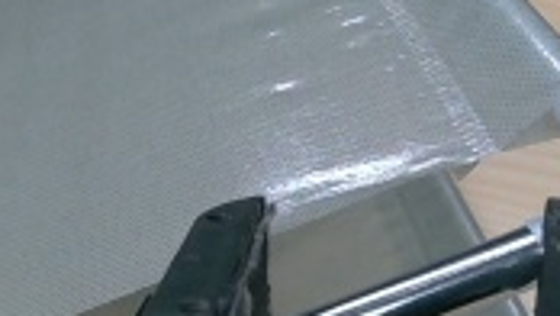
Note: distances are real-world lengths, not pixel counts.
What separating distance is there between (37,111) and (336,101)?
10.1 centimetres

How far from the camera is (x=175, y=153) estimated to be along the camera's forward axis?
0.20 metres

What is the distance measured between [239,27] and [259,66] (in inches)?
0.93

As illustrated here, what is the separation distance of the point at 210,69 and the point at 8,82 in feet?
0.26

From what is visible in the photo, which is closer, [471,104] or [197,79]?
[471,104]

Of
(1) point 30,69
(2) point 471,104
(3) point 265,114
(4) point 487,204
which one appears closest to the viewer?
(2) point 471,104

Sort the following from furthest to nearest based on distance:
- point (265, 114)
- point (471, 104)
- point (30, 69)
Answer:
point (30, 69) → point (265, 114) → point (471, 104)

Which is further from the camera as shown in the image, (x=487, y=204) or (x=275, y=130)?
(x=487, y=204)

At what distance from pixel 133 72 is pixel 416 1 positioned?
0.09m

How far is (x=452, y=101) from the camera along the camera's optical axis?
174mm

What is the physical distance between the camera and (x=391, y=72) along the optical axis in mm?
192

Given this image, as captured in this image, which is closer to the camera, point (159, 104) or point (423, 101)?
point (423, 101)

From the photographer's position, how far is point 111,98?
22.5 centimetres

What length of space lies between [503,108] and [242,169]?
0.07 meters

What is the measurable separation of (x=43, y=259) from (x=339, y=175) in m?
0.08

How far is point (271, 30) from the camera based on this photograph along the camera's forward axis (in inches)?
8.84

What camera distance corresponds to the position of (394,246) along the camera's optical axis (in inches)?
14.08

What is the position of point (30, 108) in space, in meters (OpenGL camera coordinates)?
(-0.079, 0.016, -0.234)

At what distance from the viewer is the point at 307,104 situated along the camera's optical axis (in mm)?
194

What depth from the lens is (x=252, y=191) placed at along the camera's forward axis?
0.577ft

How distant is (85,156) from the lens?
0.21 m

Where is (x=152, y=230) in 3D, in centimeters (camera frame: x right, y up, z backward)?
(-3.1, -1.8, -17.6)

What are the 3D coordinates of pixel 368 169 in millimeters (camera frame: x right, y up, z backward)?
(22, -3, -170)
